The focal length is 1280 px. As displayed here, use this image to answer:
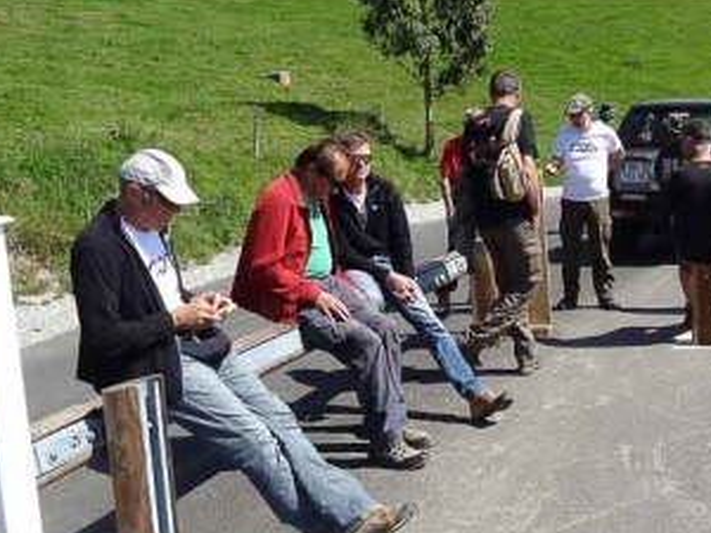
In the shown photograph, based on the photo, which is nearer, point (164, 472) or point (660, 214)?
point (164, 472)

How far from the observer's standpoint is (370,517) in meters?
5.80

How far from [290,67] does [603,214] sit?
25401mm

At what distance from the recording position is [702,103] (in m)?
14.5

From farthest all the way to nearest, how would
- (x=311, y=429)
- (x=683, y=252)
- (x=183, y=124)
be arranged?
(x=183, y=124) → (x=683, y=252) → (x=311, y=429)

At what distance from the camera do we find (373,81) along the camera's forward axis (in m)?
37.4

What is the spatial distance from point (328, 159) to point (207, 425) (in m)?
1.85

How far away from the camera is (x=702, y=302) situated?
9915 mm

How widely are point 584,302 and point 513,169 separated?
3.50 m

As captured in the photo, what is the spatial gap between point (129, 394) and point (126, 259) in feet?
2.23

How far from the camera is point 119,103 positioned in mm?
25482

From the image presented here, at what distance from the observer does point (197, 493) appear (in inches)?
272

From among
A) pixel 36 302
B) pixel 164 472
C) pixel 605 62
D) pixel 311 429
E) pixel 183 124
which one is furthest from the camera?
pixel 605 62

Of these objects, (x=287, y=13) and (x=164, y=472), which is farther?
(x=287, y=13)

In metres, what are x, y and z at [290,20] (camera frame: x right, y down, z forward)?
(-2.32, -8.83, 45.82)

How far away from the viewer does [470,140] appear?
30.8 ft

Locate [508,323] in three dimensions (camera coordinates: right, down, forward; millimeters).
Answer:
(1101, 411, 9156)

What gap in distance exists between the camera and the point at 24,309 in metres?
13.2

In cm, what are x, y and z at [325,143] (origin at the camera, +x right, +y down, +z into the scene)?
(-16, -69, 717)

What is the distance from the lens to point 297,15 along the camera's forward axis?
46818mm

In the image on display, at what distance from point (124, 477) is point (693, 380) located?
5041 mm

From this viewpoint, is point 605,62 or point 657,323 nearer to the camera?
point 657,323

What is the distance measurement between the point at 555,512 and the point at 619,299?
20.5 feet
